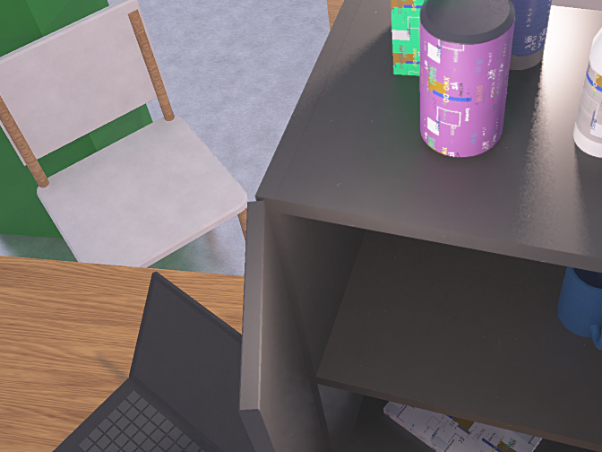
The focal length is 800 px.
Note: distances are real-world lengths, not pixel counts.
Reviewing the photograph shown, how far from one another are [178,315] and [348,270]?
0.329 meters

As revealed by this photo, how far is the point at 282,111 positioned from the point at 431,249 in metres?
1.961

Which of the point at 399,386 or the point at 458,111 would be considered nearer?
the point at 458,111

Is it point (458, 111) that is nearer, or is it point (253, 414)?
point (253, 414)

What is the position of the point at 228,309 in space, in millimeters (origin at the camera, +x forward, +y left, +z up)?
(1316, 119, -138)

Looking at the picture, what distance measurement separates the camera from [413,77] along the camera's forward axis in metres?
0.694

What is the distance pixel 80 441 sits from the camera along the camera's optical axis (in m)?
1.191

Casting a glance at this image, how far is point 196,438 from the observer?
1171 millimetres

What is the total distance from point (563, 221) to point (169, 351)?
2.404 feet

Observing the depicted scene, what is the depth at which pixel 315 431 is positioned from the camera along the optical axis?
90.2 cm

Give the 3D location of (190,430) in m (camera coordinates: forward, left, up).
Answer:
(1.181, 0.163, -0.301)

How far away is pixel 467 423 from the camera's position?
111.2 centimetres

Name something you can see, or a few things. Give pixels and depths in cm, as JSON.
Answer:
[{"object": "mug", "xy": [592, 303], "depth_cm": 80.4}, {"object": "can", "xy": [464, 73], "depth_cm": 55.8}]

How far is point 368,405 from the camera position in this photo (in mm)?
1164

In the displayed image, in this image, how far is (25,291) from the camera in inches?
54.75

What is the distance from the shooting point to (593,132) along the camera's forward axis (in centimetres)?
59.9

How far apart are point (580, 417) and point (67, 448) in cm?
74.9

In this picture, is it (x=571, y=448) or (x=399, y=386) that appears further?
(x=571, y=448)
